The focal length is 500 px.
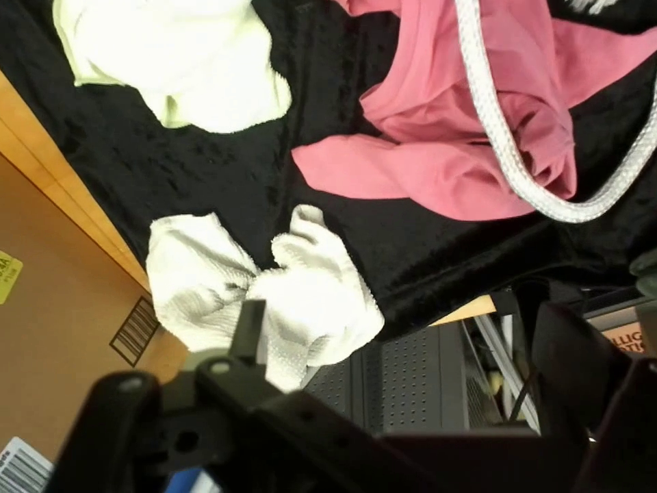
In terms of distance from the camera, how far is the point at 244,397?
0.102 meters

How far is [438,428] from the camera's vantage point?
117.2cm

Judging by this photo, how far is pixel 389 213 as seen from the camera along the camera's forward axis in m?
0.451

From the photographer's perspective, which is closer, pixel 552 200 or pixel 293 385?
pixel 552 200

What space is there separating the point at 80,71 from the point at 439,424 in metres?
1.068

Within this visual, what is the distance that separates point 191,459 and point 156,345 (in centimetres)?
47.4

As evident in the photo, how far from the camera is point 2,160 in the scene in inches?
19.22

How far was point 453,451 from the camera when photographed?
0.301 feet

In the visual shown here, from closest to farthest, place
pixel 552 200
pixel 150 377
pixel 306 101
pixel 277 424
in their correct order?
pixel 277 424 → pixel 150 377 → pixel 552 200 → pixel 306 101

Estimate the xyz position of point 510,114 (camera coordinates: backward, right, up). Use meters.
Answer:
(-0.334, 0.119, 0.087)

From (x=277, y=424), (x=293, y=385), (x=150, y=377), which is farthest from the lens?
(x=293, y=385)

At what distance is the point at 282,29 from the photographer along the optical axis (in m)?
0.376

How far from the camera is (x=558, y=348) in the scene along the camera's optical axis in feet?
0.490

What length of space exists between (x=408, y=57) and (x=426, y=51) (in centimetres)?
1.5

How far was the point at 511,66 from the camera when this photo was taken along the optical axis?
1.054 feet

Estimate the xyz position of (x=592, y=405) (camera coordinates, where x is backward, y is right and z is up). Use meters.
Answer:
(-0.132, 0.068, -0.041)

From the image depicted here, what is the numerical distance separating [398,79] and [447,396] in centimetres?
104.6

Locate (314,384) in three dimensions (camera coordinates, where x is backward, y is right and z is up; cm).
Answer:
(-136.9, -3.9, -37.7)

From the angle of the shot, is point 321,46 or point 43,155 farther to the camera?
point 43,155

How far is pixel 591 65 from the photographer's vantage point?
1.128 feet

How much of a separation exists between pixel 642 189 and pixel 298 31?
0.292 m

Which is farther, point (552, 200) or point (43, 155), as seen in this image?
point (43, 155)

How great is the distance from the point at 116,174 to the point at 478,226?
343 millimetres
